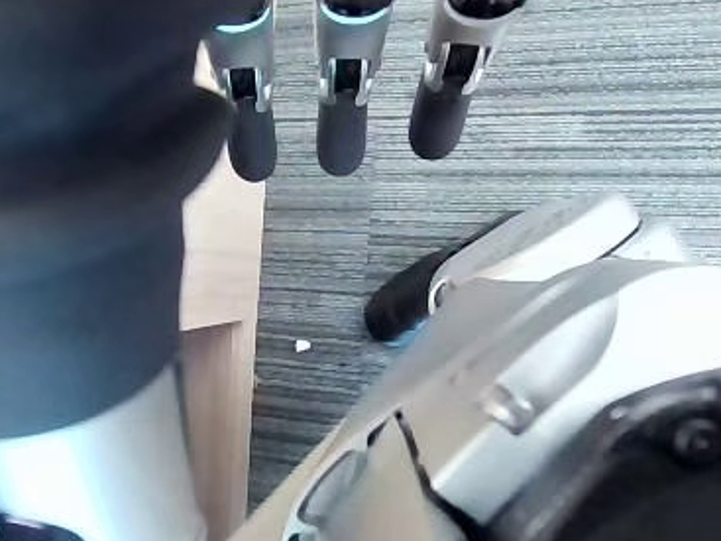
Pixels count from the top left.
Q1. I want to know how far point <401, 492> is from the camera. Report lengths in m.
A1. roughly 0.087 m

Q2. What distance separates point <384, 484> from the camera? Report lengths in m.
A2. roughly 0.090 m

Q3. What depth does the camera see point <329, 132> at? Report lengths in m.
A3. roughly 0.177 m

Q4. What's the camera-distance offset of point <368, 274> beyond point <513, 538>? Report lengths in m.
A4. roughly 0.546 m

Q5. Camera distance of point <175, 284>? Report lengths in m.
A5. roughly 0.054 m

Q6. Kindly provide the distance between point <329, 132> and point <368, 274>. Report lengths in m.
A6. roughly 0.450 m

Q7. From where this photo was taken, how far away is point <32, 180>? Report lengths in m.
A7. roughly 0.038 m

